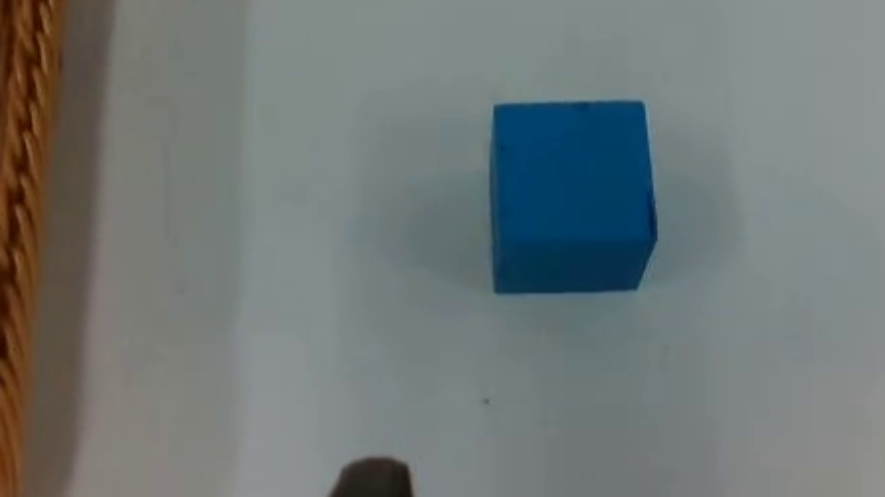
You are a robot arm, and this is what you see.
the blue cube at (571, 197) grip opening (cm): 5
